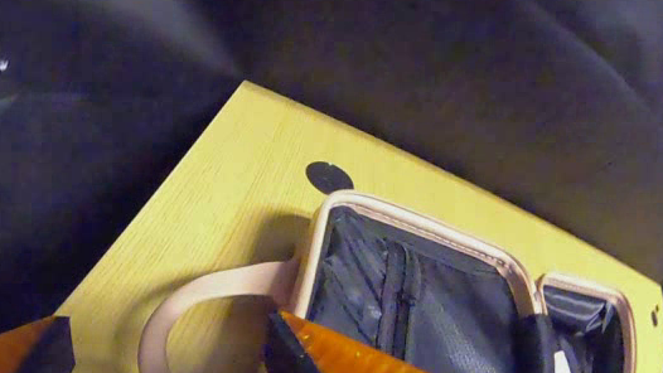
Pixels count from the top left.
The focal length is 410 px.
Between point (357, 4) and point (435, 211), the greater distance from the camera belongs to point (435, 211).
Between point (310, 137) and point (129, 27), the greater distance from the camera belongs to point (310, 137).
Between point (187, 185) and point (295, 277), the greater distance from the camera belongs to point (187, 185).
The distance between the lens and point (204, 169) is 38.5 centimetres.
